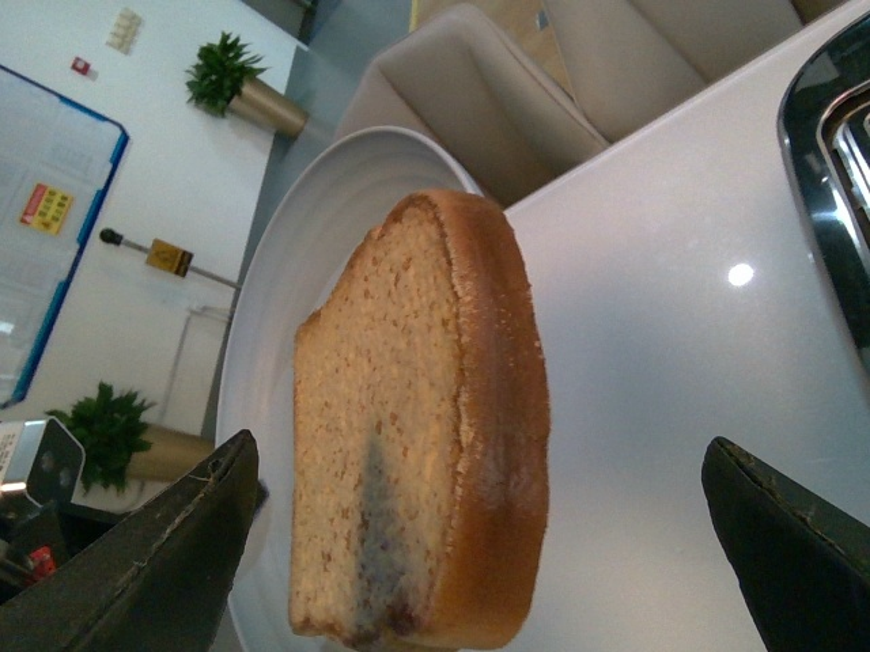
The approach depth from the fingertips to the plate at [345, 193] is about 15.4 centimetres.
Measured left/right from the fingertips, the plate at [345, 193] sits 4.7 centimetres left.
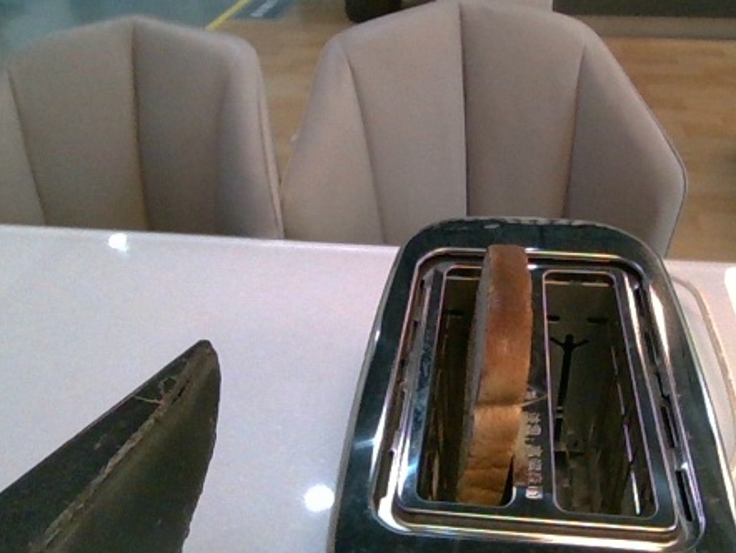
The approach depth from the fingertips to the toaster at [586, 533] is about 7.1 centimetres.
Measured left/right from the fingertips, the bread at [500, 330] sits 1.7 centimetres right.
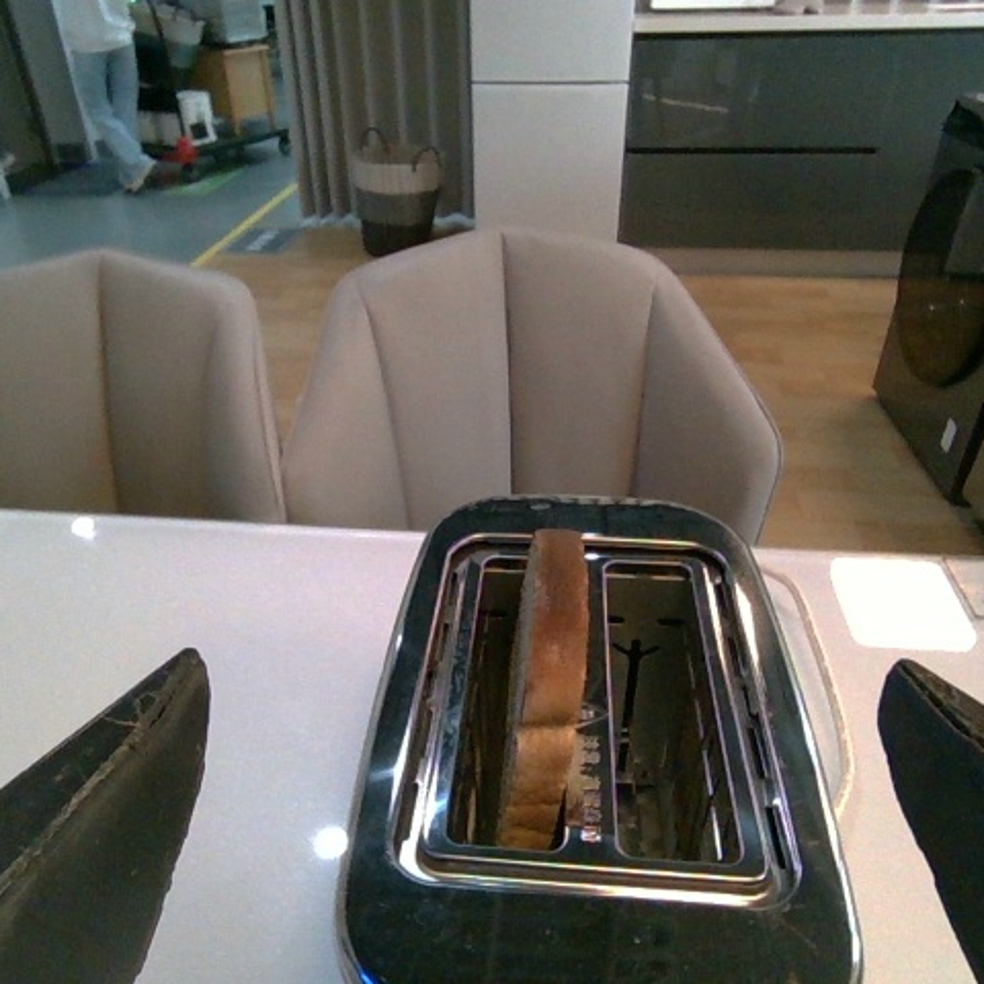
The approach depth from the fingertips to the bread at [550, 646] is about 13.0 centimetres.
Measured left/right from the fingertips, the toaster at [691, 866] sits 5.6 centimetres right.
